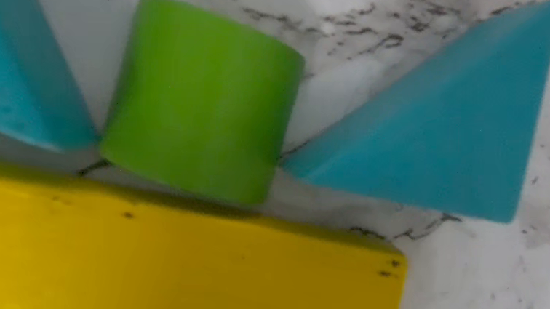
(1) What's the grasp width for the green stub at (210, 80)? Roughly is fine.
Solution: 3 cm
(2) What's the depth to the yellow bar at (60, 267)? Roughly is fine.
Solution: 8 cm
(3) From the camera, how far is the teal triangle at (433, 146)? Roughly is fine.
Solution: 9 cm
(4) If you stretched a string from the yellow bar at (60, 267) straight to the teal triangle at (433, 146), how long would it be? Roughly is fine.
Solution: 7 cm
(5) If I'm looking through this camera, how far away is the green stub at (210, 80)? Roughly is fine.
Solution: 9 cm
